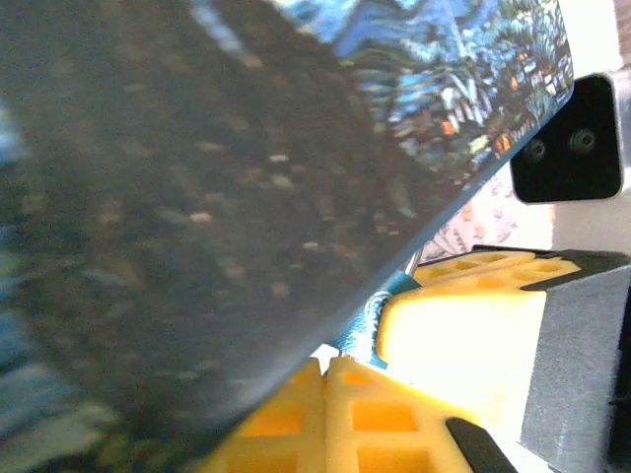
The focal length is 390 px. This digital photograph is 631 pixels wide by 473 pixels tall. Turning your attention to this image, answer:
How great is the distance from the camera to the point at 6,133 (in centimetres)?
3.6

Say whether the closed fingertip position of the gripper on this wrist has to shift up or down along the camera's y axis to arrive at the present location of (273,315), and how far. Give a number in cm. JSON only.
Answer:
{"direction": "up", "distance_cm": 2.4}

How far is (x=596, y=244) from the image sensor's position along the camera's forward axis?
0.466 feet

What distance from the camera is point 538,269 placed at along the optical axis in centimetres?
11.2

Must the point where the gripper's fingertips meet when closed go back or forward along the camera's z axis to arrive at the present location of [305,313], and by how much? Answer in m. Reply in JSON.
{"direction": "back", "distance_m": 0.043}

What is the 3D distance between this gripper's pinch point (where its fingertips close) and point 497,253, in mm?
76

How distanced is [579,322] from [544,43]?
0.233 feet

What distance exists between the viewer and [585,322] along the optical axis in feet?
0.31

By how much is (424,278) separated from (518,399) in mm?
40

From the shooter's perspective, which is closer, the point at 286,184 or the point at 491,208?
the point at 286,184

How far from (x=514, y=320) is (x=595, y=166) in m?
0.08

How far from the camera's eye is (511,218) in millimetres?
250

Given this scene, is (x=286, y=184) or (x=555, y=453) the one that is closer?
(x=286, y=184)

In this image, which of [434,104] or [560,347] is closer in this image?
[434,104]

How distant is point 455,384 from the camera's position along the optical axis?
0.291 feet

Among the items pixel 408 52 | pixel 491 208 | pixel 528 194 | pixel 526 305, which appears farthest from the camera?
pixel 491 208

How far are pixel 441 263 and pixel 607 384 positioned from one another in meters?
0.05

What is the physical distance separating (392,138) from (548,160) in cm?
11.0

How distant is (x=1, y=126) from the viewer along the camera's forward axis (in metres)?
0.04

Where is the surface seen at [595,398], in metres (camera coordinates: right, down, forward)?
(0.070, 0.041, 0.097)

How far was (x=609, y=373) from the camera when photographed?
99mm

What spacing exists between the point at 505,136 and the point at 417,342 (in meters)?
0.05

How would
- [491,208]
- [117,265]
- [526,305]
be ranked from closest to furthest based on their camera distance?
[117,265] → [526,305] → [491,208]

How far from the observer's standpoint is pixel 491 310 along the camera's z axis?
87 mm

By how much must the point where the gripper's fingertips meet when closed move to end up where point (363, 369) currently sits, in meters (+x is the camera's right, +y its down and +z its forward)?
(0.008, -0.006, -0.010)

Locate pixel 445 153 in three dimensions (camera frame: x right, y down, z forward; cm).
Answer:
(2.2, -1.4, 6.6)

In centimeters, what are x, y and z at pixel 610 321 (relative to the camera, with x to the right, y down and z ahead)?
(7.5, 2.2, 9.7)
